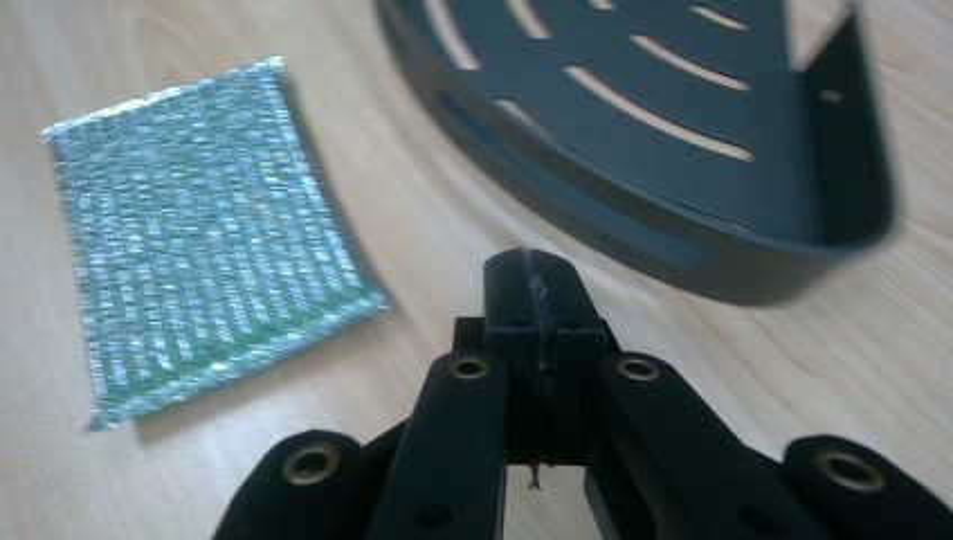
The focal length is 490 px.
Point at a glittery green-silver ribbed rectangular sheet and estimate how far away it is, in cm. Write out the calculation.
Location: (219, 277)
Edges: (77, 277), (321, 190)
Span in pixels = sqrt((321 - 77)**2 + (277 - 190)**2) = 259 px
True span ~ 9.0 cm
Distance = focal length * true span / span in pixels = 490 * 9.0 / 259 = 17.0 cm
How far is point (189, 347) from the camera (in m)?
0.16
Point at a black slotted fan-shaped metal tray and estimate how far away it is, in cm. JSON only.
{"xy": [630, 106], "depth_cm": 21.4}
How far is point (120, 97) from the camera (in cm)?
20.9
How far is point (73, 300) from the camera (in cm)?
16.9
